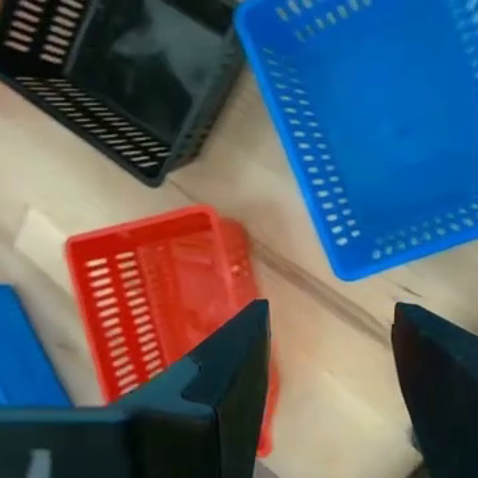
Operator: In a left-to-right mirrored copy of this picture, which half holds the part of the red basket at (161, 267): right or left?
Robot: right
Operator: From the viewpoint of someone looking out from the camera, is the blue basket at (400, 100) on their left or right?
Robot: right
